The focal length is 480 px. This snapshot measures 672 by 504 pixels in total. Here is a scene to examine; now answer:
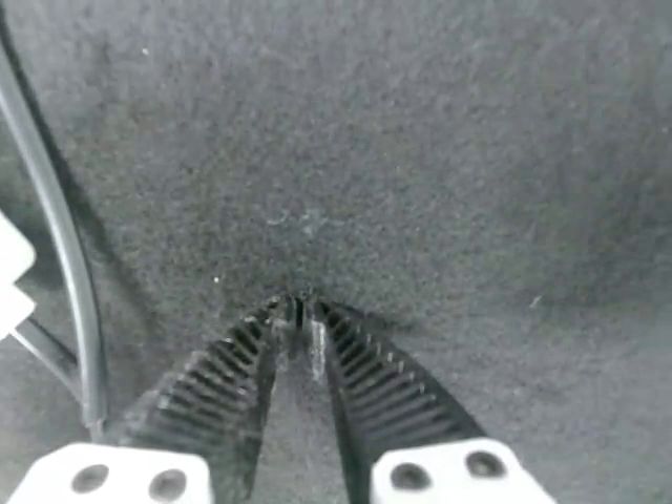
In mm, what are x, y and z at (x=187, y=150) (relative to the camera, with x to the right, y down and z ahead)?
(-29, -19, 97)

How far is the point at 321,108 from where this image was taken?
9.2 centimetres

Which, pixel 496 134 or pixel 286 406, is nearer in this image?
pixel 496 134

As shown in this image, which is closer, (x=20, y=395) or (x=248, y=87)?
(x=248, y=87)

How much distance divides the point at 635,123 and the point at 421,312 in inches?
2.29

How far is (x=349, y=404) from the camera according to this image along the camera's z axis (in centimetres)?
9.0

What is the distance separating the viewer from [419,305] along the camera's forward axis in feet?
0.370

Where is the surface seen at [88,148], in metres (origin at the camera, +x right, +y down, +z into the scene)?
(-0.050, -0.020, 0.099)

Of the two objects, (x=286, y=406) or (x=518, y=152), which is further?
(x=286, y=406)

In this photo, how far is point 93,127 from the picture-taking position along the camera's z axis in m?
0.096

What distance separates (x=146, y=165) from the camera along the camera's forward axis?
100 mm

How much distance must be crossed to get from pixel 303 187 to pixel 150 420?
0.052m

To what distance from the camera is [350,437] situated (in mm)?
87

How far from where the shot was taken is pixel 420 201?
9.9 cm

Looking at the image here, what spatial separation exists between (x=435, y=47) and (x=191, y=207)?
2.31 inches

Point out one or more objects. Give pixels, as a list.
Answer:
- black cable (63, 263)

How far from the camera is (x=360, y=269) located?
0.357ft

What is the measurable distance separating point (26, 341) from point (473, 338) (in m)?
0.112
